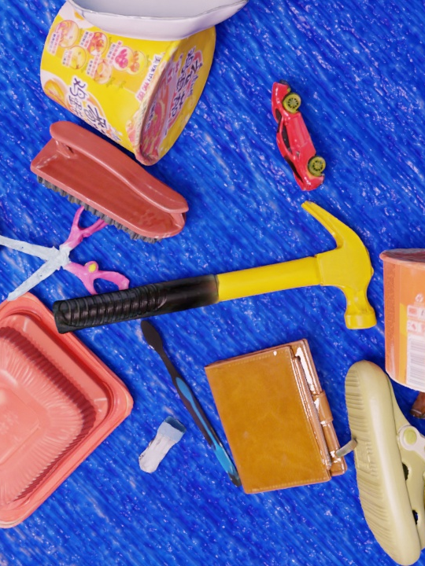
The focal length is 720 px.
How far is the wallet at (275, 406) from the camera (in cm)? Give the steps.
Opposite edges: (255, 351), (297, 486)
Actual size across the line of sight ~ 13.2 cm
Apparent size = sqrt((297 - 255)**2 + (486 - 351)**2) = 141 px
Depth = focal length * actual size / apparent size = 720 * 13.2 / 141 = 67.4 cm
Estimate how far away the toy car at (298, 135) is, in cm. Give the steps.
Opposite edges: (274, 83), (315, 189)
Actual size across the line of sight ~ 10.6 cm
Apparent size = sqrt((315 - 274)**2 + (189 - 83)**2) = 114 px
Depth = focal length * actual size / apparent size = 720 * 10.6 / 114 = 66.9 cm
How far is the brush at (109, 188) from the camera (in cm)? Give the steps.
Opposite edges: (45, 145), (182, 228)
Actual size across the line of sight ~ 14.6 cm
Apparent size = sqrt((182 - 45)**2 + (228 - 145)**2) = 160 px
Depth = focal length * actual size / apparent size = 720 * 14.6 / 160 = 65.7 cm
